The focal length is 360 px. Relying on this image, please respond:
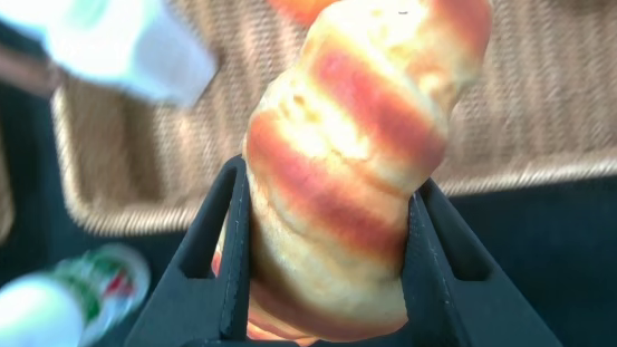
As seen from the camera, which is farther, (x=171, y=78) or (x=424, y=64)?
(x=171, y=78)

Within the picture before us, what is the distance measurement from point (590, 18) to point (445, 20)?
266 mm

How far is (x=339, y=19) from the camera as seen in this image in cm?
8.6

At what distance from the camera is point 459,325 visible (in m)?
0.067

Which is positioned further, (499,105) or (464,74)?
(499,105)

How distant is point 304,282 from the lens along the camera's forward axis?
0.306ft

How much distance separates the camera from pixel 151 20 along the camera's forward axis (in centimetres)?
15.8

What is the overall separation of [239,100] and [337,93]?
19.8 cm

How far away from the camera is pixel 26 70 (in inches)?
7.53

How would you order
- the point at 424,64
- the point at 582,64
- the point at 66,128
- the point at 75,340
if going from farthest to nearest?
1. the point at 582,64
2. the point at 66,128
3. the point at 75,340
4. the point at 424,64

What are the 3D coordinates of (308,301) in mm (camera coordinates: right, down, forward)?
(0, 34, 95)

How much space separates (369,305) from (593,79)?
0.274 metres

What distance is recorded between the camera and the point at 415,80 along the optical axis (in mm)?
83

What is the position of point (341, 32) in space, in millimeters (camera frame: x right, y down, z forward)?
(8, -32, 85)

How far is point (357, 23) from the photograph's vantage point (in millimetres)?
84

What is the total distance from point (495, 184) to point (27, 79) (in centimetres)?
26.8

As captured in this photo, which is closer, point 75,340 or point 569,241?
point 75,340

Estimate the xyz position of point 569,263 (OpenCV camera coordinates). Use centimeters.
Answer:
(19.4, 6.7, 27.3)

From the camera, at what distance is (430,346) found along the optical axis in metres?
0.078

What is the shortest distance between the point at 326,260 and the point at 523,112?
0.244m

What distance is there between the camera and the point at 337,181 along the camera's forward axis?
86mm

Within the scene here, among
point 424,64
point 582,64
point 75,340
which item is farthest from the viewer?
point 582,64

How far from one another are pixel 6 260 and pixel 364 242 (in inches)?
12.75
